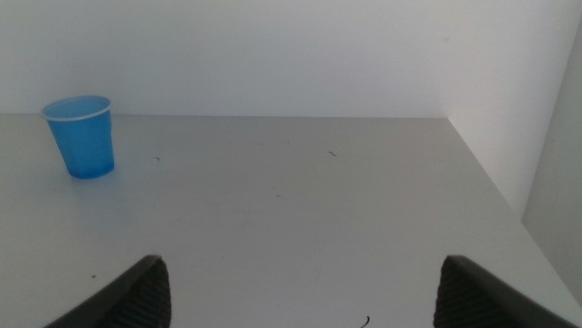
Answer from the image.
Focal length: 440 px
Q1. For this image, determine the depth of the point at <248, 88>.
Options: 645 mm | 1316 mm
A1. 645 mm

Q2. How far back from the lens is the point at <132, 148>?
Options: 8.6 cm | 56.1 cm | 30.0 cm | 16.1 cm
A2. 56.1 cm

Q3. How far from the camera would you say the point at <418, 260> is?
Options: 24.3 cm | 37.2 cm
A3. 37.2 cm

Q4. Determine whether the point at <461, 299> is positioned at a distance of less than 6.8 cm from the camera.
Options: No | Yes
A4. No

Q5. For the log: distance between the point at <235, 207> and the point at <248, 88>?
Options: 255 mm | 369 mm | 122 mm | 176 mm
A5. 255 mm

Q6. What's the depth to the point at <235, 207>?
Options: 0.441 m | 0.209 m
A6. 0.441 m

